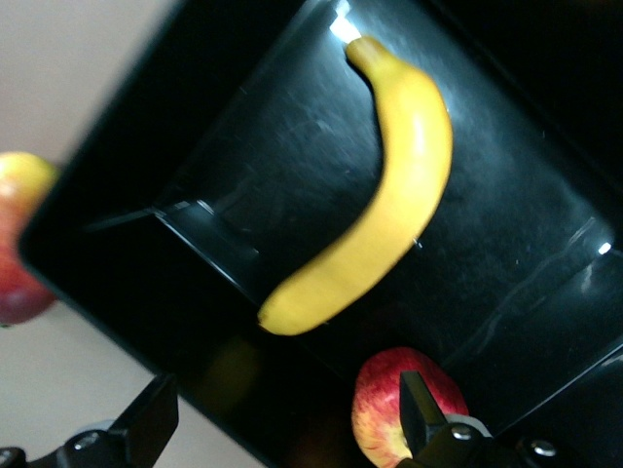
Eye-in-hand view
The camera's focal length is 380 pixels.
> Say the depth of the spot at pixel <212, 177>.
About 0.256 m
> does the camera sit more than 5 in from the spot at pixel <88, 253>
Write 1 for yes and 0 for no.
1
